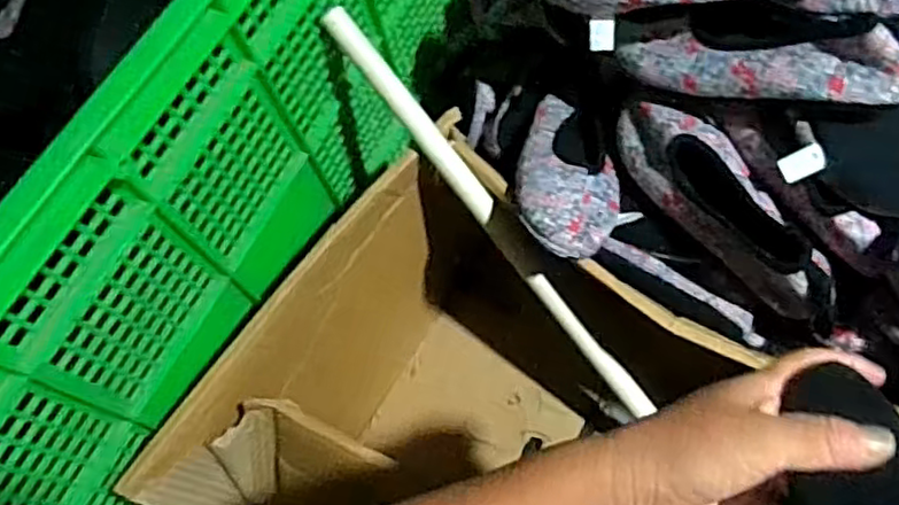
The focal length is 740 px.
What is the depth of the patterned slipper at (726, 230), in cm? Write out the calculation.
Edges: (624, 105), (834, 315)
Actual span across the line of sight ≈ 26.0 cm
Apparent span = sqrt((834 - 624)^2 + (315 - 105)^2) = 297 px
Distance from the camera = focal length * actual span / apparent span = 740 * 26.0 / 297 = 64.8 cm
